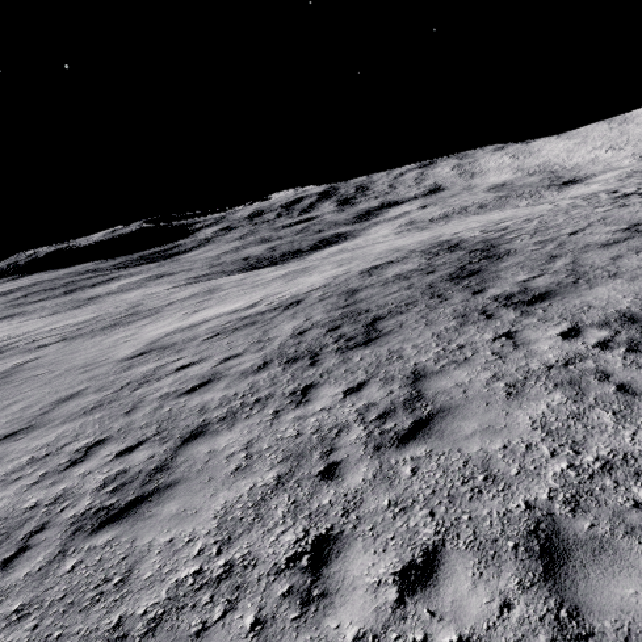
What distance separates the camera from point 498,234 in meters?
21.0

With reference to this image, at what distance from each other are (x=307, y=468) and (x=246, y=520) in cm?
106

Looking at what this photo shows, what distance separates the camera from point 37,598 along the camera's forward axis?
4.53m

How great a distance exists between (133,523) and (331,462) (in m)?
2.65

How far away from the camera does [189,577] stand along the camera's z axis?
4207 mm

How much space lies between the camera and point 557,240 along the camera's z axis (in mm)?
15726

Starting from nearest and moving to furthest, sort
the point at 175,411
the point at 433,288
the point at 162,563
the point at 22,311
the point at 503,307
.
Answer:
the point at 162,563 < the point at 175,411 < the point at 503,307 < the point at 433,288 < the point at 22,311

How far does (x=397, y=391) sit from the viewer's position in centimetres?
697

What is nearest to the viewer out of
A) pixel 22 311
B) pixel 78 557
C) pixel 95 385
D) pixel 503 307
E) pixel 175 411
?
pixel 78 557

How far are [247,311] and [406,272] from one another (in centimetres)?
641

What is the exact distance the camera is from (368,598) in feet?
11.2

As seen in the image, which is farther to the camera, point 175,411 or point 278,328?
point 278,328

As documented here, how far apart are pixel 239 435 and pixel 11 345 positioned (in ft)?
67.5

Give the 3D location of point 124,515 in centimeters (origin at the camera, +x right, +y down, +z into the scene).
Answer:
(-261, 262, 560)

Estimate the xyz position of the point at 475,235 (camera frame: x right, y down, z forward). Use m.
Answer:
(8.48, -4.54, 22.76)

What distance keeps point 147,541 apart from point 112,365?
9.71m

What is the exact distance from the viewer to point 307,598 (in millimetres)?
3574

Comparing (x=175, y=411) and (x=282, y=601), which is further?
(x=175, y=411)

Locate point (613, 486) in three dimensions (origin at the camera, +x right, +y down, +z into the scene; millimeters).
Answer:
(2905, 1642, 3830)

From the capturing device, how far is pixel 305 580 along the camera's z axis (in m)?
3.76

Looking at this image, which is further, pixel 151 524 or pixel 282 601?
pixel 151 524

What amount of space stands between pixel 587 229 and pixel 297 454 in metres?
16.4

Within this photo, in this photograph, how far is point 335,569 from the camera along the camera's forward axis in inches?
149
